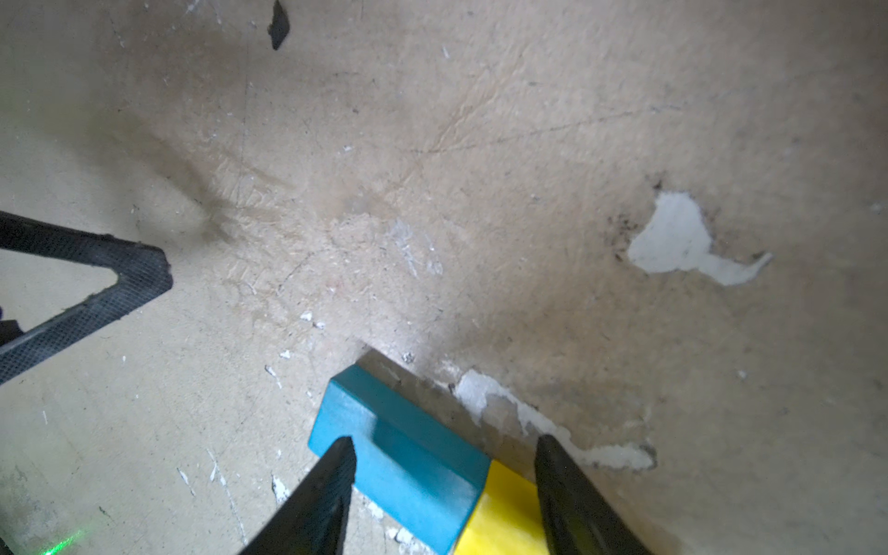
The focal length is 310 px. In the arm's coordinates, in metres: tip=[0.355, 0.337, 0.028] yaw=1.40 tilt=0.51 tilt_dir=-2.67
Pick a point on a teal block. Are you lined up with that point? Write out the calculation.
Teal block: at (384, 422)
Spot straight below the gripper: (448, 444)
Gap right in the picture ≈ -0.020 m
Gap up in the picture ≈ 0.006 m
Picture right, in the arm's axes = (cos(yaw), sin(yaw)) = (cos(1.40), sin(1.40)) = (0.170, 0.985)
Picture up, in the arm's axes = (-sin(yaw), cos(yaw)) = (-0.985, 0.170)
Move = gap right × picture right + gap up × picture up = -0.020 × (0.170, 0.985) + 0.006 × (-0.985, 0.170) = (-0.009, -0.019) m
New position = tip + move = (0.355, 0.337) + (-0.009, -0.019) = (0.346, 0.318) m
Length of the move = √((-0.009)² + (-0.019)²) = 0.021 m
Lined up (within 0.02 m)? 0.021 ≥ 0.02, so no
